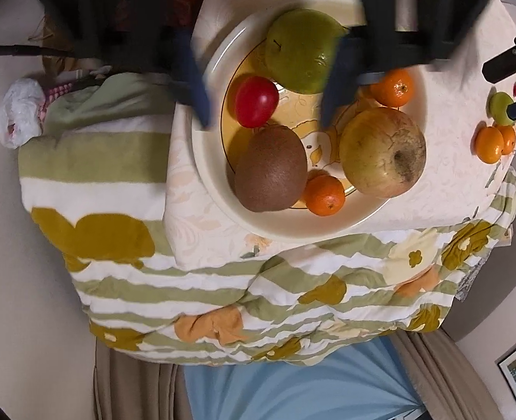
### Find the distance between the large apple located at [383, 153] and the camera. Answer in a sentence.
Looking through the camera, the large apple located at [383, 153] is about 14.1 centimeters away.

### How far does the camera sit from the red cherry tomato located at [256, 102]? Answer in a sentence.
The distance from the camera to the red cherry tomato located at [256, 102] comes out to 13.4 centimeters.

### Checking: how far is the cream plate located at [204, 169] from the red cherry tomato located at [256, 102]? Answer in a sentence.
distance from the cream plate located at [204, 169] to the red cherry tomato located at [256, 102] is roughly 5.4 centimeters

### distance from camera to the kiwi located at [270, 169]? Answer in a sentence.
The depth at the kiwi located at [270, 169] is 15.3 centimeters.

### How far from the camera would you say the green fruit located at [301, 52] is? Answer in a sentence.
Along the camera's viewing axis, the green fruit located at [301, 52] is 10.0 centimeters out.

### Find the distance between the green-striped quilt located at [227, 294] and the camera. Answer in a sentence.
The distance from the camera to the green-striped quilt located at [227, 294] comes out to 62.1 centimeters.

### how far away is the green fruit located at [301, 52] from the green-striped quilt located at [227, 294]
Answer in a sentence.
distance from the green-striped quilt located at [227, 294] to the green fruit located at [301, 52] is roughly 61.5 centimeters

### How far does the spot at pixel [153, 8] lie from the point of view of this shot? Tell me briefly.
The depth of the spot at pixel [153, 8] is 3.8 centimeters.

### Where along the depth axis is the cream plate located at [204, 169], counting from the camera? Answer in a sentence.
The distance from the camera to the cream plate located at [204, 169] comes out to 15.2 centimeters.

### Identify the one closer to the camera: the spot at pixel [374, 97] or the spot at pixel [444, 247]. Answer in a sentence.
Measured from the camera, the closer of the spot at pixel [374, 97] and the spot at pixel [444, 247] is the spot at pixel [374, 97].

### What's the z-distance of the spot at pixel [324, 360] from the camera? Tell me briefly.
The depth of the spot at pixel [324, 360] is 123.5 centimeters.

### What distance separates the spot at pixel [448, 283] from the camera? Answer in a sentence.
From the look of it, the spot at pixel [448, 283] is 89.3 centimeters from the camera.

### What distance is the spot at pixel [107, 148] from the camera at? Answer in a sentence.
The picture puts the spot at pixel [107, 148] at a depth of 28.1 centimeters.

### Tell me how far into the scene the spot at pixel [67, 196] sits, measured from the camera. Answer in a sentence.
The distance from the camera to the spot at pixel [67, 196] comes out to 25.9 centimeters.

